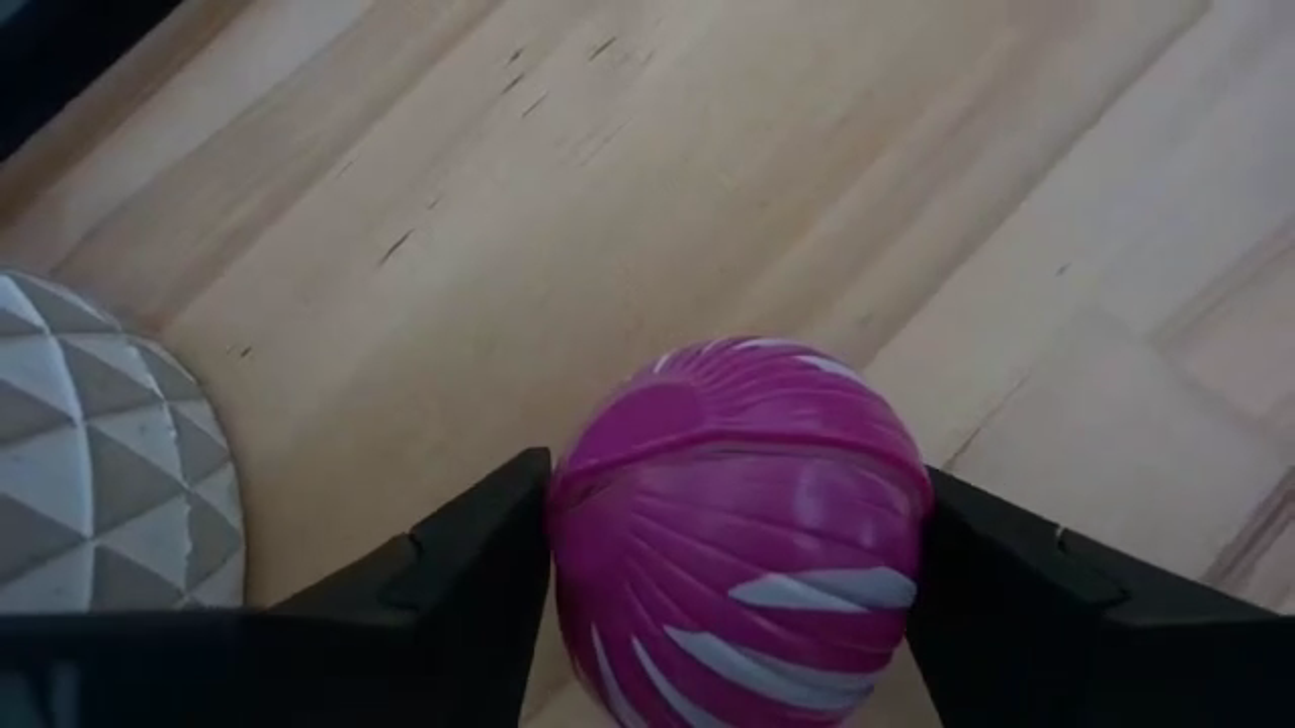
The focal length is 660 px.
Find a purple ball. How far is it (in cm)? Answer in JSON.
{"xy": [739, 494], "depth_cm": 7.8}
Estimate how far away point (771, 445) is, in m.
0.08
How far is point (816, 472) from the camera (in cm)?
7.8
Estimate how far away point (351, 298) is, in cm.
13.5
